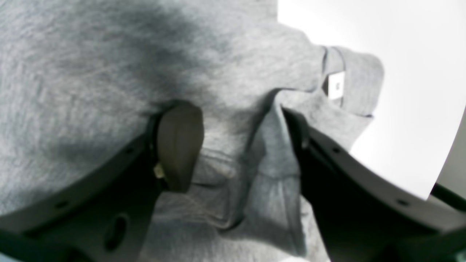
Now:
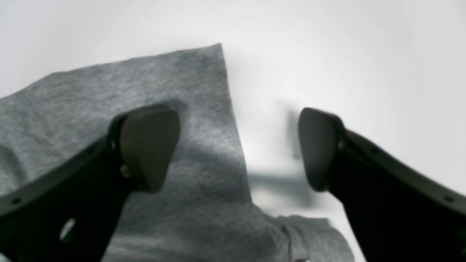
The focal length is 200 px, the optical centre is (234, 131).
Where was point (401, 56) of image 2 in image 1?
out of view
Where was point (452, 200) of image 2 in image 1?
on the gripper
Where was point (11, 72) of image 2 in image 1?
out of view
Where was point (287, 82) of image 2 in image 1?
out of view
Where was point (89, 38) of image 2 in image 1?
out of view
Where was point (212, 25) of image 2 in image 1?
out of view
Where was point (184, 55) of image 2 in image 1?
out of view
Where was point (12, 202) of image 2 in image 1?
on the gripper
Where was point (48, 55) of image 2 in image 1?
out of view
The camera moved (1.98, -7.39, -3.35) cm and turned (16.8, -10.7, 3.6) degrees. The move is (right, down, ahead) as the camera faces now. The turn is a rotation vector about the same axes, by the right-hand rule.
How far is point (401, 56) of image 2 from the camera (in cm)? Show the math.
Match in image 1: out of view, so can't triangulate
Depth by eye ≈ 16.1 cm
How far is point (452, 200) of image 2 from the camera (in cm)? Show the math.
Match in image 1: it moves with the camera, so can't triangulate
Depth by eye ≈ 4.7 cm
